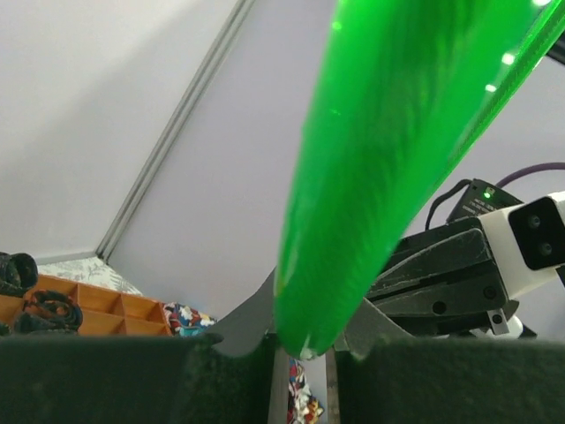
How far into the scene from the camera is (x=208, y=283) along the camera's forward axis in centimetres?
98.6

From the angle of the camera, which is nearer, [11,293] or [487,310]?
[487,310]

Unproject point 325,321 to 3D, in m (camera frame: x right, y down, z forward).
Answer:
(0.009, 0.023, 0.080)

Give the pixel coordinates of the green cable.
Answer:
(380,168)

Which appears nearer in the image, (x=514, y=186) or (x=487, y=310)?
(x=487, y=310)

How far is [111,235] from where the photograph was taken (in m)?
1.047

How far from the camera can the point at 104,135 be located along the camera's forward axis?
849 millimetres

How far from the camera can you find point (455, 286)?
0.226m

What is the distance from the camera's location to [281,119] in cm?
93.4

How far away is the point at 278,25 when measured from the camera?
934mm

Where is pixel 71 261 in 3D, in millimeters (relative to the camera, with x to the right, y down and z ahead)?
(-487, 114, 921)

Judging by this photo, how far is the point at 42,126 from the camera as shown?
0.716 meters

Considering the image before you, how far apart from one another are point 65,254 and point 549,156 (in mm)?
1117

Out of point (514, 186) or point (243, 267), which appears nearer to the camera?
point (514, 186)

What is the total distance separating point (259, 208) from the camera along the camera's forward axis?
37.45 inches

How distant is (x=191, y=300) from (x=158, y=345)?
3.321ft

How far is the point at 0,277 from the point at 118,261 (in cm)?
42.3

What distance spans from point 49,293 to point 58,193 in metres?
0.253
